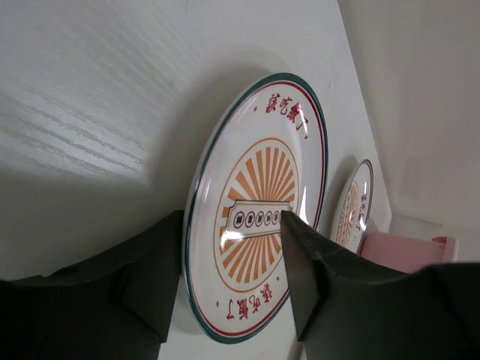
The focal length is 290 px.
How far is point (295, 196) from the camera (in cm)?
25.7
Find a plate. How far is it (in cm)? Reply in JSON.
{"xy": [262, 168], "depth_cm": 19.9}
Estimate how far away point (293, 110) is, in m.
0.210
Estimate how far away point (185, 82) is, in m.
0.137
